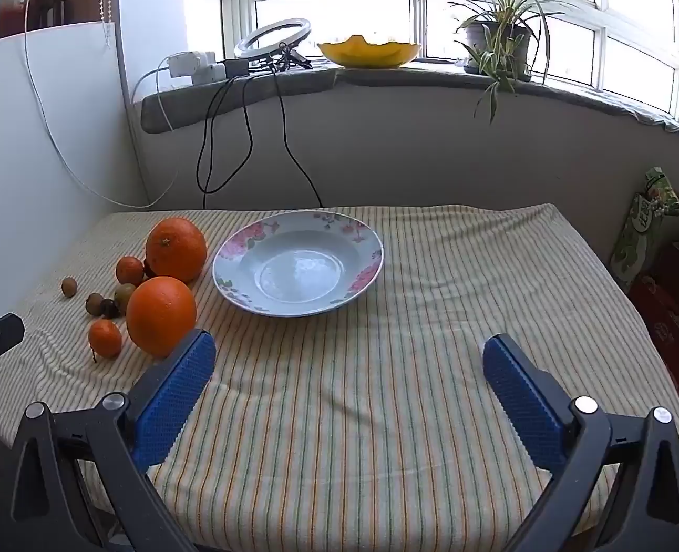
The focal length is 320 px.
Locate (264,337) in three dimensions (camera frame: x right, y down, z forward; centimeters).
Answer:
(-6.8, 5.7, 28.5)

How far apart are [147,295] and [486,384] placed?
28.7 cm

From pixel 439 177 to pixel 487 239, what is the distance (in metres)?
0.236

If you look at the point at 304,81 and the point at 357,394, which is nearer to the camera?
the point at 357,394

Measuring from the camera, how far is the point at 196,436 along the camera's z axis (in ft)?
0.670

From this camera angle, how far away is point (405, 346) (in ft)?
0.881

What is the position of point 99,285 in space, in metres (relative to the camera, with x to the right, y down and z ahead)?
(-0.324, 0.022, 0.349)

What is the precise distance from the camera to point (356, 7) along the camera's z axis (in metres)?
0.946

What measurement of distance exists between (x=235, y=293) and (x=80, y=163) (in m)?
0.461

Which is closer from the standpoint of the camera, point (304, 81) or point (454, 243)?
point (454, 243)

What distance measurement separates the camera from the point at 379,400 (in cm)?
23.0

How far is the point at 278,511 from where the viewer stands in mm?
163

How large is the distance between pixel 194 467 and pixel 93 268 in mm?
355

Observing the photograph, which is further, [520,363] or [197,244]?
[197,244]

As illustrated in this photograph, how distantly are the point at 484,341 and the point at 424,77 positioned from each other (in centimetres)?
44.6

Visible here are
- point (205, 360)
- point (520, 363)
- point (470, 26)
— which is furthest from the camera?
point (470, 26)

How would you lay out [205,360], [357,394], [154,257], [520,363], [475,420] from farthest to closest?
1. [154,257]
2. [357,394]
3. [475,420]
4. [205,360]
5. [520,363]

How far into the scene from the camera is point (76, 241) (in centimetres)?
44.4

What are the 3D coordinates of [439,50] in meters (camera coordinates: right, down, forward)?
(0.407, -0.905, 1.032)

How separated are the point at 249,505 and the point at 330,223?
31.2cm

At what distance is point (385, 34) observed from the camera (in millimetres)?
1020

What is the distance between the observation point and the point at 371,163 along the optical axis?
56.9cm

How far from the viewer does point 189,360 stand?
9.2 cm
